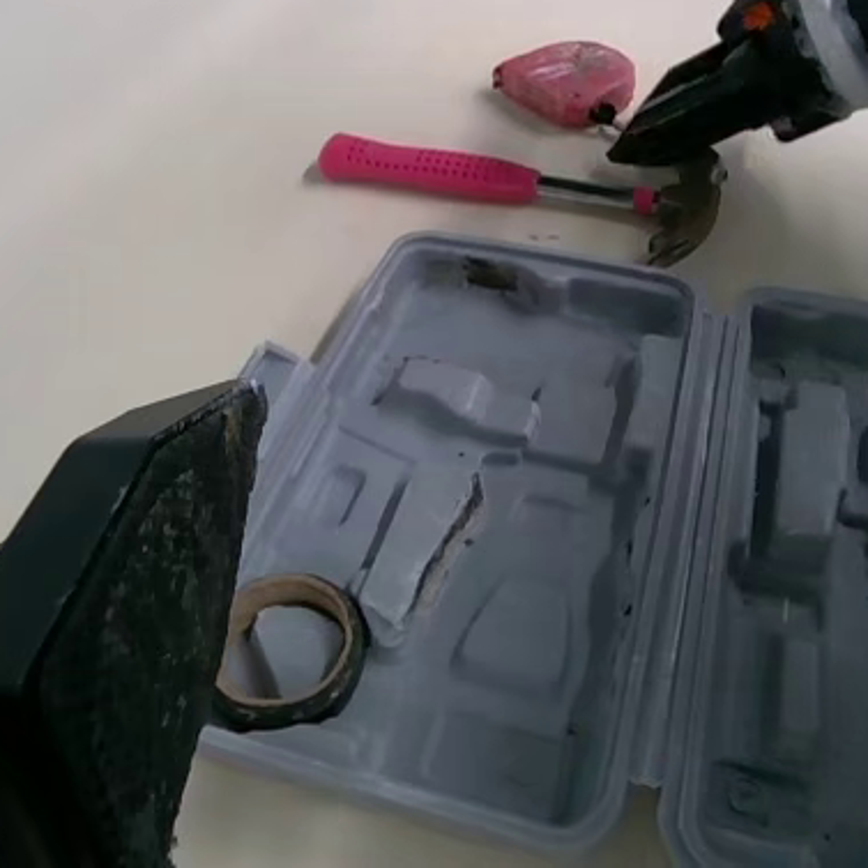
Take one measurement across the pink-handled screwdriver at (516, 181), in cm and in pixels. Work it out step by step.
Physical size ≈ 15.1 cm
Opposite edges: (321, 155), (656, 200)
Size in pixels = √((656 − 321)² + (200 − 155)²) = 338 px
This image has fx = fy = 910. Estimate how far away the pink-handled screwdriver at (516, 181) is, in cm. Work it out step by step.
Depth = focal length × physical size ÷ size in pixels = 910 × 15.1 ÷ 338 = 40.7 cm
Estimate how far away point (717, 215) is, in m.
0.379
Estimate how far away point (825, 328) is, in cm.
31.2
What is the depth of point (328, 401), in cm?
29.8
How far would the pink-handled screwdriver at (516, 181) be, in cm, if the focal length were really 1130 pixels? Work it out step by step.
Depth = focal length × physical size ÷ size in pixels = 1130 × 15.1 ÷ 338 = 50.5 cm
